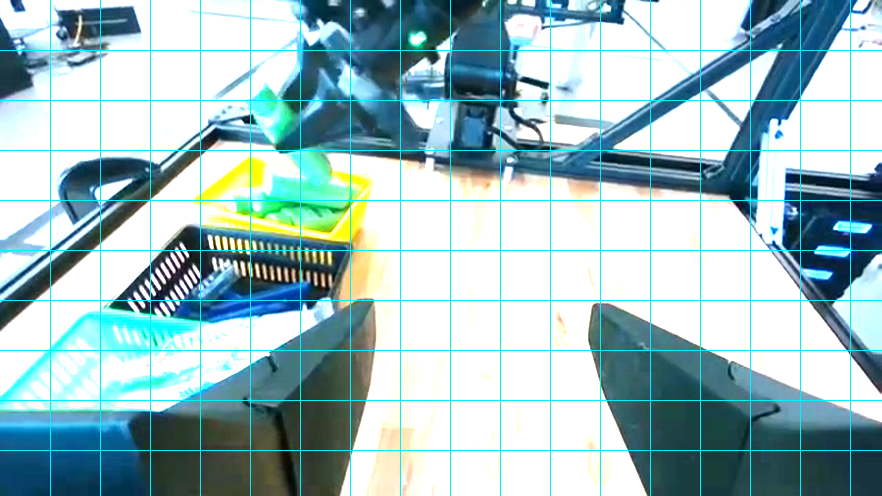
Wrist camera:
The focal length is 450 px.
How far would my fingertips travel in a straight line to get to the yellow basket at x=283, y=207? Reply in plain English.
Measured from the fingertips, the yellow basket at x=283, y=207 is 373 millimetres away.
